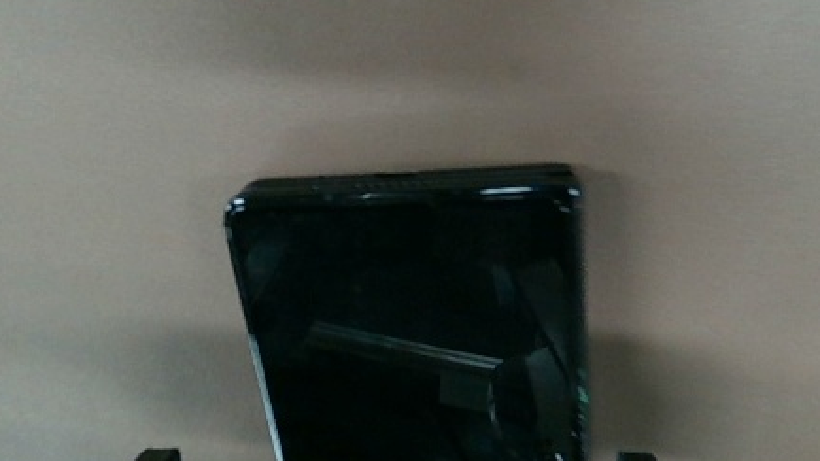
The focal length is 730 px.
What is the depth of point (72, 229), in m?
0.162
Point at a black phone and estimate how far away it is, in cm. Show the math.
Location: (412, 301)
Opposite edges: (266, 411), (585, 399)
Apparent span = sqrt((585 - 266)**2 + (411 - 399)**2) = 319 px
True span ~ 6.9 cm
Distance = focal length * true span / apparent span = 730 * 6.9 / 319 = 15.8 cm
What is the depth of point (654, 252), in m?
0.148
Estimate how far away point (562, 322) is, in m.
0.141
